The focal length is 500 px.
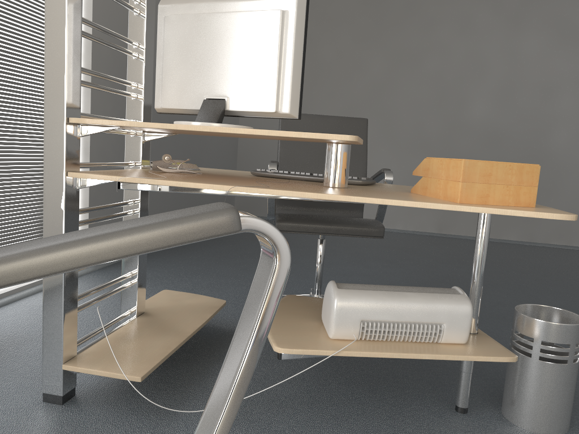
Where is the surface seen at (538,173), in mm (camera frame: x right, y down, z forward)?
(668, -118, 1346)

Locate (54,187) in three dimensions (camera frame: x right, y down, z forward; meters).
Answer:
(-0.70, -0.09, 1.49)

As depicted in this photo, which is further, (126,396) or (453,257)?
(453,257)

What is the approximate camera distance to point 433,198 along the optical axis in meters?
1.44

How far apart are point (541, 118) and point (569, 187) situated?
2.64 feet

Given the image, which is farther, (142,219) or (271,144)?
(271,144)

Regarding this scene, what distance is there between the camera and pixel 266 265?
0.45 metres

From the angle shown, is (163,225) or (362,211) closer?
(163,225)

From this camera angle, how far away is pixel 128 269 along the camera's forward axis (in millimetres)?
1990

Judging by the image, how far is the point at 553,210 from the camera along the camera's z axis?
131 centimetres

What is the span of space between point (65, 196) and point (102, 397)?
26.3 inches

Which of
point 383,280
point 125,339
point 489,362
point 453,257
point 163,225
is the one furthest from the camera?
point 453,257

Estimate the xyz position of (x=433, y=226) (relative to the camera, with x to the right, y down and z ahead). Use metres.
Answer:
(1.65, 0.11, 5.74)

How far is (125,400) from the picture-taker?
5.33 ft

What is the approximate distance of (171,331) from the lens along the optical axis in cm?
188

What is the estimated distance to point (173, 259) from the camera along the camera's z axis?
3661 mm

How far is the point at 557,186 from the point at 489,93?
1252mm

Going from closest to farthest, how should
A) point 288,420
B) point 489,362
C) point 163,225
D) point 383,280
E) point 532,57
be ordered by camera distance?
point 163,225, point 288,420, point 489,362, point 383,280, point 532,57

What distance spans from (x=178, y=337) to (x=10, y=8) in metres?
1.83

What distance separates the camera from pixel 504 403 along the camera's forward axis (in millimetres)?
1698

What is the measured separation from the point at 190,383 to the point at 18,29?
6.41 feet

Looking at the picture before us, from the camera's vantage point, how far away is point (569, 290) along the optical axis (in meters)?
3.56

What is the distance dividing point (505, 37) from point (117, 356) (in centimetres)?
529
